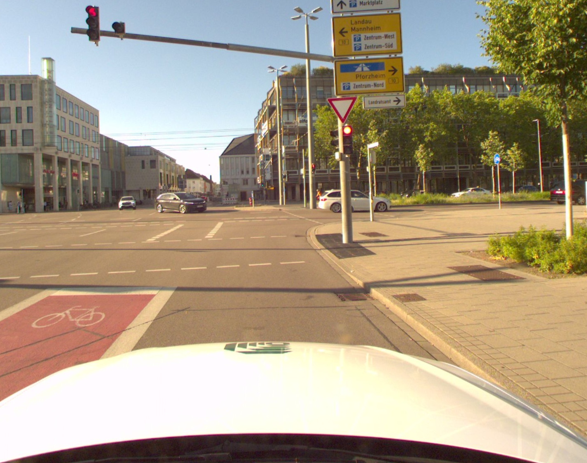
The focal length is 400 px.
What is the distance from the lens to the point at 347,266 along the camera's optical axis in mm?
8163

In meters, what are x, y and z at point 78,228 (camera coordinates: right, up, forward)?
(-10.39, 0.13, 18.33)

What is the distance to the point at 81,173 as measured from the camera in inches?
2867

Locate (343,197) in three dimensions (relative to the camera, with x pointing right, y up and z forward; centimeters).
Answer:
(307, 218, 2586)

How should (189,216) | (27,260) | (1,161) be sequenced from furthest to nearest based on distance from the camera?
(1,161), (189,216), (27,260)

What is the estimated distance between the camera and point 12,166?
5632cm

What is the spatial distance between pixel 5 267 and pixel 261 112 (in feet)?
233

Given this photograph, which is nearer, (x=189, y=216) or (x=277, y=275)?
(x=277, y=275)

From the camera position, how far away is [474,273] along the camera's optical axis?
6.96 metres

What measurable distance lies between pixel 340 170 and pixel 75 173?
4840 cm

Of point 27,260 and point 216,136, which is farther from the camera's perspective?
point 216,136

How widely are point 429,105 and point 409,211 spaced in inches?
1675

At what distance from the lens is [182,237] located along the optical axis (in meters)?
13.5

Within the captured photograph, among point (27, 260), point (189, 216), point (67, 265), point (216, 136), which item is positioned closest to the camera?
point (67, 265)

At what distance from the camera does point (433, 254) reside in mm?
8851

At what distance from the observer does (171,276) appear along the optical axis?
7193 mm

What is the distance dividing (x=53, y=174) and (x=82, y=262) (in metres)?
64.7

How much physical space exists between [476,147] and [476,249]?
5668 cm

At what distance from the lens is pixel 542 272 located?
22.6 feet

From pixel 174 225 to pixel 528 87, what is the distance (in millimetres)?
14911

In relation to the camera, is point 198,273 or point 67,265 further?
point 67,265

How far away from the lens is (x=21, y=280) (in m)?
6.79

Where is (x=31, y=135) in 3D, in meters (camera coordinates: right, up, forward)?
(-40.46, 14.44, 56.63)
